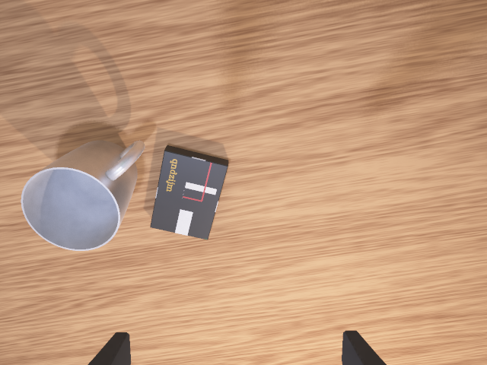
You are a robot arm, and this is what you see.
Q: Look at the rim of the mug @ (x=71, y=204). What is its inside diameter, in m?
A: 0.079m
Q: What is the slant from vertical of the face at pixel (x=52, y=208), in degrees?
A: 4°
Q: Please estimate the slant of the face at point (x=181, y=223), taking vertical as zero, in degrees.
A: 90°
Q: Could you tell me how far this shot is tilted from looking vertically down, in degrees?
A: 26°
